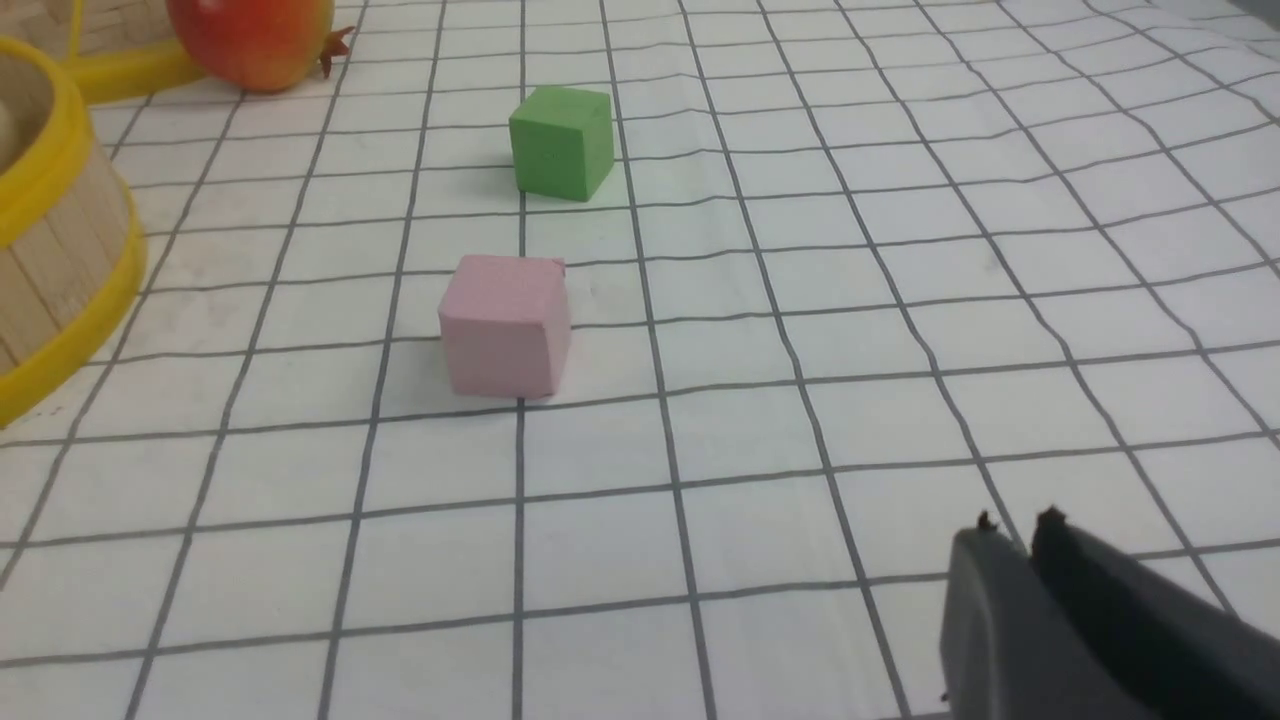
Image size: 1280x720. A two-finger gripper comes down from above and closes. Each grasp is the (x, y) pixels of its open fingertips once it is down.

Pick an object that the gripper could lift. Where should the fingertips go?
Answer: [[429, 339], [597, 349]]

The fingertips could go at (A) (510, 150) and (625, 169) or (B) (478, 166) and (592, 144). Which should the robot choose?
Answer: A

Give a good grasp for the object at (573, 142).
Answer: [[492, 172], [630, 169]]

